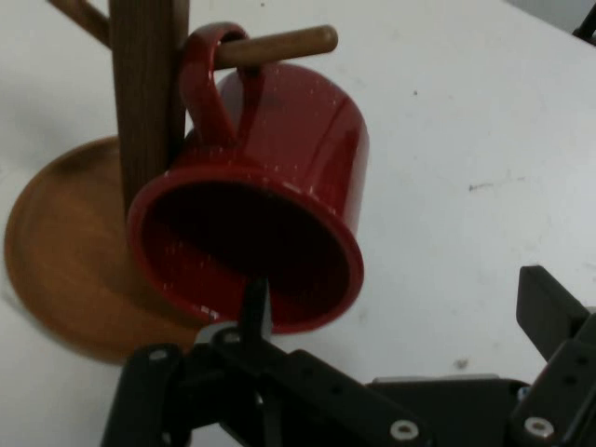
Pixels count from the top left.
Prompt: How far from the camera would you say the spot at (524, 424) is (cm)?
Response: The distance between the lens and the spot at (524, 424) is 9.3cm.

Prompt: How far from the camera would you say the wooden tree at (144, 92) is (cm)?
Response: The distance between the lens and the wooden tree at (144, 92) is 21.5cm.

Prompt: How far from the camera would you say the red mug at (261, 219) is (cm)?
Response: The distance between the lens and the red mug at (261, 219) is 28.8cm.

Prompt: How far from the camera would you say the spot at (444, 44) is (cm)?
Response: The distance between the lens and the spot at (444, 44) is 50.9cm.

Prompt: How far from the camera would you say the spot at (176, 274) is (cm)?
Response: The distance between the lens and the spot at (176, 274) is 25.2cm.

